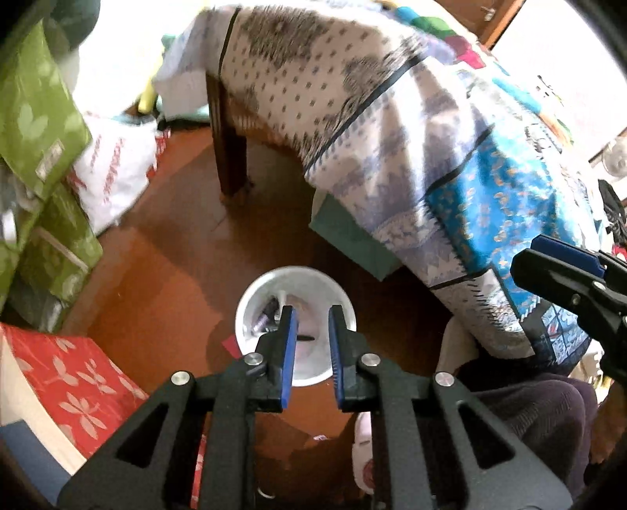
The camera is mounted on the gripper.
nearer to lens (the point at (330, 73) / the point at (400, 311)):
The point at (330, 73).
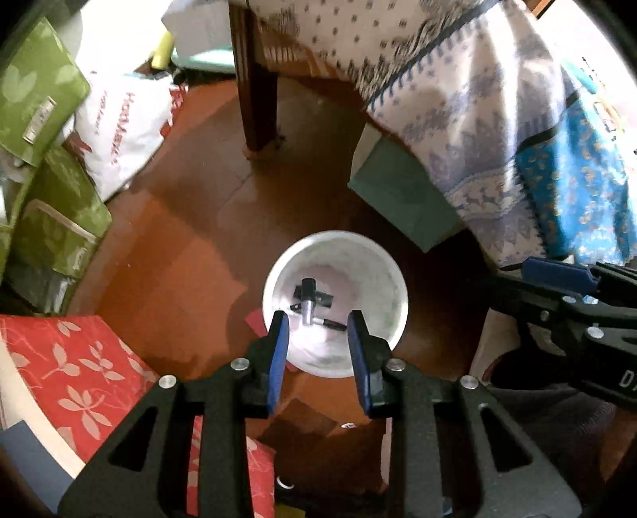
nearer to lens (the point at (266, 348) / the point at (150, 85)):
The point at (266, 348).
